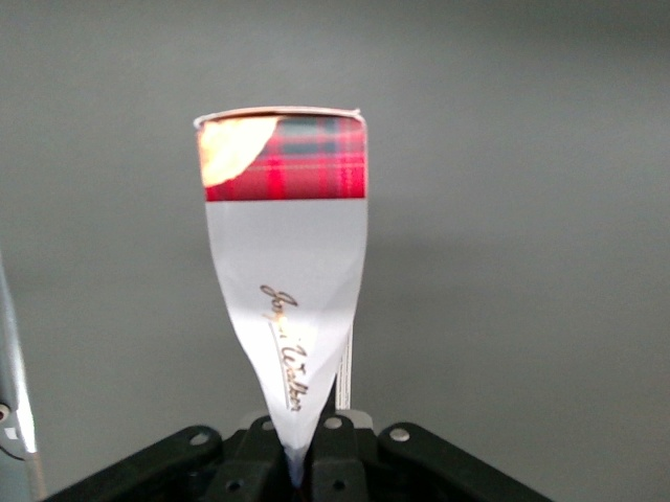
camera-nearest of the spot at 376,16 and the thin red-tartan cookie box at 284,251:
the thin red-tartan cookie box at 284,251
the spot at 44,423 range from camera:
0.51 metres
depth to the spot at 571,181:
0.47 metres
depth to the spot at 197,205:
0.45 metres
viewer distance to the spot at 36,255:
0.45 metres
